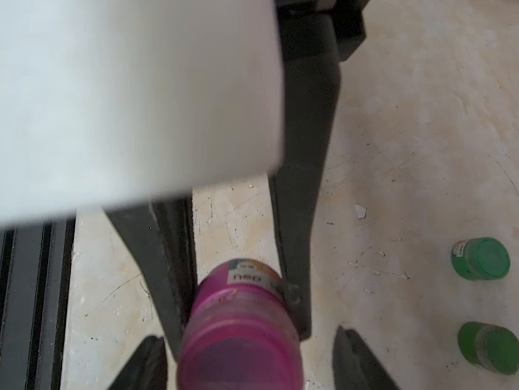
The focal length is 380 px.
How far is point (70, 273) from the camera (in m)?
0.311
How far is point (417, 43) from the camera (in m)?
0.431
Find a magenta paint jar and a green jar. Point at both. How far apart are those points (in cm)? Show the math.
Magenta paint jar: at (240, 379), depth ≈ 9.7 cm
Green jar: at (478, 255), depth ≈ 32.4 cm
Offset across the image ≈ 20.5 cm
Depth offset = 32.4 - 9.7 = 22.7 cm
Total distance = sqrt(offset across the image^2 + depth offset^2) = sqrt(20.5^2 + 22.7^2) = 30.6 cm
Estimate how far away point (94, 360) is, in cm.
29.3
